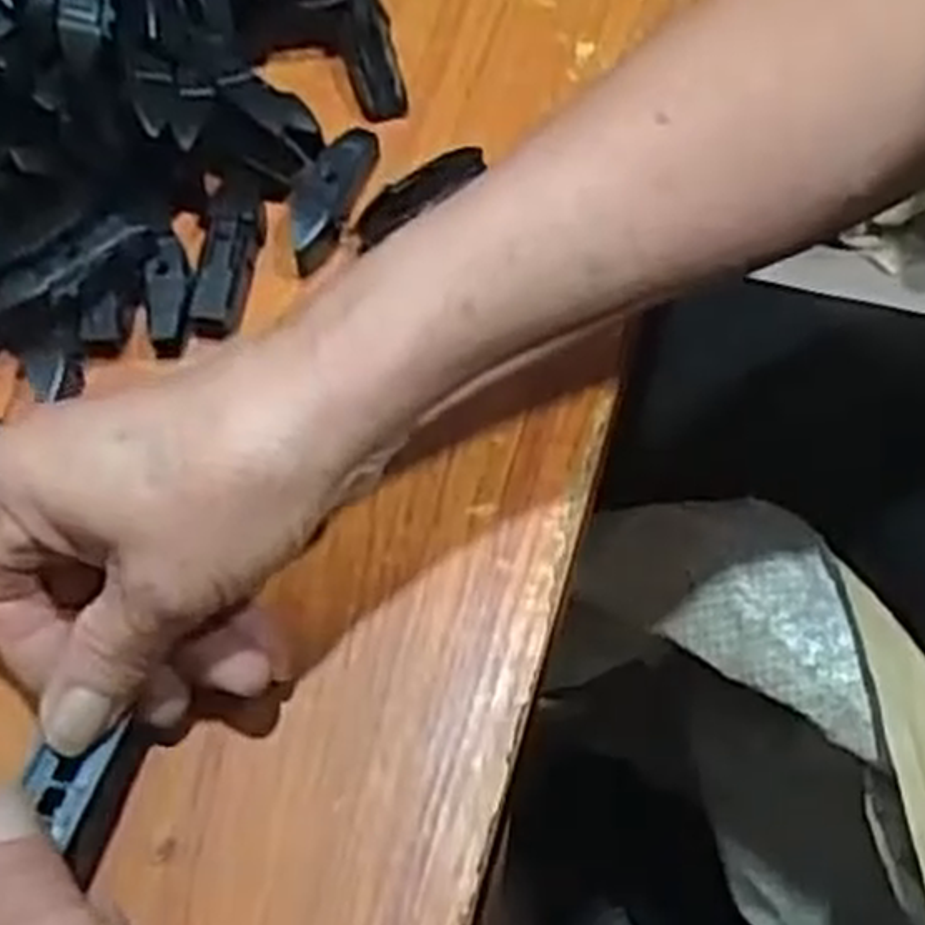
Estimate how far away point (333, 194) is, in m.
0.428
